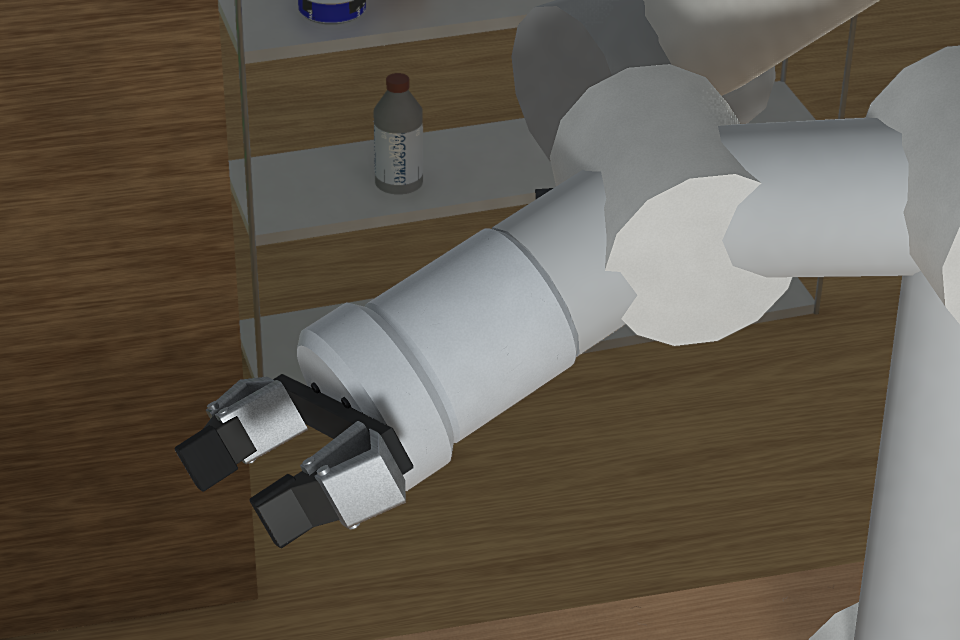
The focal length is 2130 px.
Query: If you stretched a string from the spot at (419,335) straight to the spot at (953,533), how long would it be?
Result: About 23.3 cm.
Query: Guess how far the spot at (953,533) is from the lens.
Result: About 84.6 cm.
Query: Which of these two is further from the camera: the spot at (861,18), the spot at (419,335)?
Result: The spot at (861,18).
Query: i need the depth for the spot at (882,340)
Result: About 305.4 cm.
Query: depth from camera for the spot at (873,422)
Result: About 290.0 cm.
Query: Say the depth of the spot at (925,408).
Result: About 81.8 cm.
